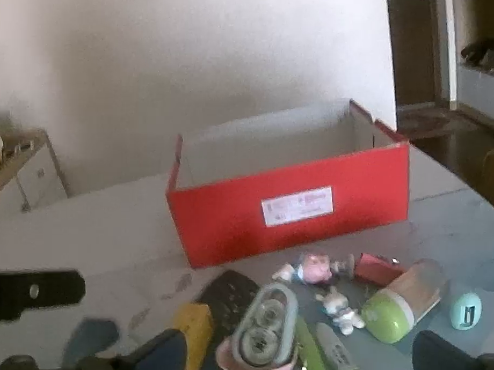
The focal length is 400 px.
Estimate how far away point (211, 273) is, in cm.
47.4
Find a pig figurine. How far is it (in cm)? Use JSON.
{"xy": [313, 267], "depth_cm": 41.4}
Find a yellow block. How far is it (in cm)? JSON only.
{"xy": [195, 332], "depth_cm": 35.8}
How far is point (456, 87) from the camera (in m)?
2.96
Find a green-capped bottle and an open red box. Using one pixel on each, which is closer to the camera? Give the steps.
Green-capped bottle: at (397, 305), depth ≈ 32.9 cm
Open red box: at (289, 208), depth ≈ 45.8 cm
Depths: 32.9 < 45.8
Closer to the camera: green-capped bottle
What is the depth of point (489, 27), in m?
2.64
